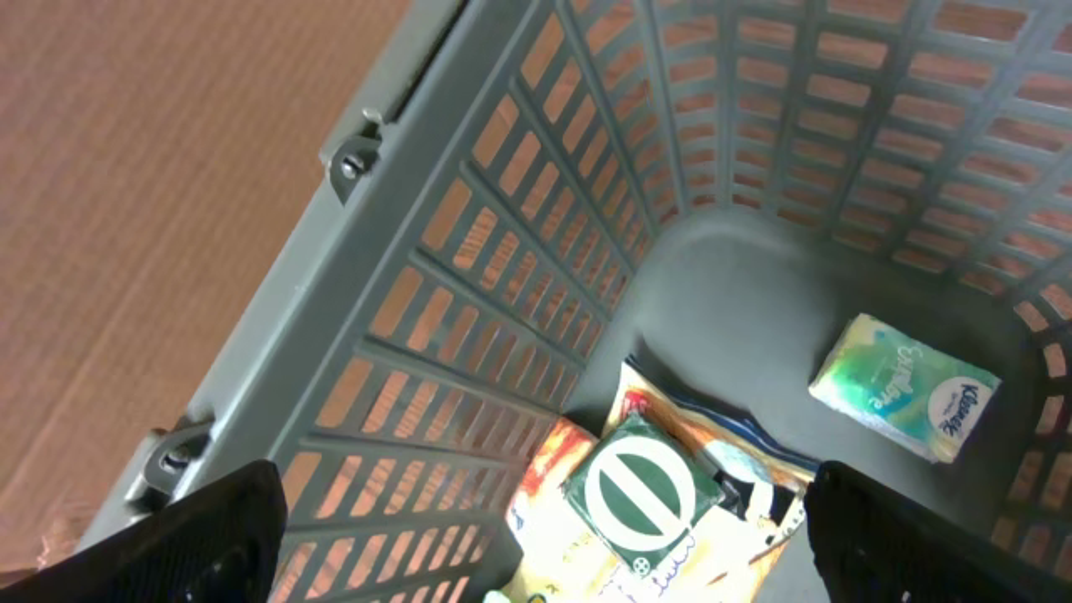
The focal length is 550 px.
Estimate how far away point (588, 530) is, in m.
0.300
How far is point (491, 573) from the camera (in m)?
0.348
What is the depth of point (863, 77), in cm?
22.0
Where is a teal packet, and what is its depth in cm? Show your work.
Pixel: (913, 392)
Opposite edges: (879, 431), (925, 345)
Size in pixels = √((925 - 879)² + (431 - 345)²) = 98 px
Actual size ≈ 5.2 cm
Distance = focal length · actual size / size in pixels = 550 · 5.2 / 98 = 29.2 cm
